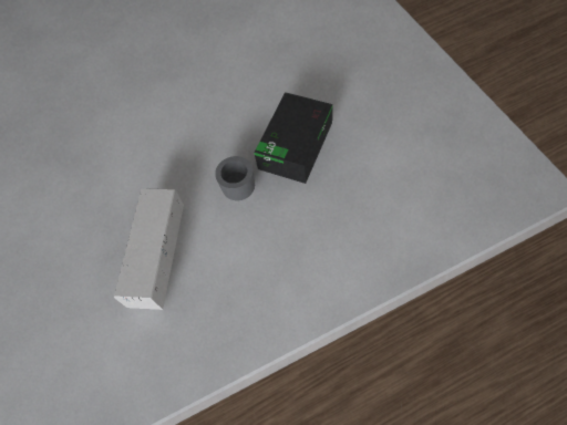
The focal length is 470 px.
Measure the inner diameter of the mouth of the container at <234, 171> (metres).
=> 0.022 m
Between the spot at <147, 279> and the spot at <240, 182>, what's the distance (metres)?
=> 0.102 m
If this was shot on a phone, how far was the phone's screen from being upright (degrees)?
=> 62 degrees
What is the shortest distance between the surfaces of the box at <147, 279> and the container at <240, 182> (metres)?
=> 0.033 m
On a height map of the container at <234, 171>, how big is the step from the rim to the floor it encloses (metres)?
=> 0.017 m
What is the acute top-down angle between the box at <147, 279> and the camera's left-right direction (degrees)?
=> 86 degrees
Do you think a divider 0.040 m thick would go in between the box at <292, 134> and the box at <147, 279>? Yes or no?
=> yes
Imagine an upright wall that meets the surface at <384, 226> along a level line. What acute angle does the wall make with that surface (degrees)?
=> 90 degrees
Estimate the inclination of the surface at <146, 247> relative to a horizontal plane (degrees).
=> 0 degrees
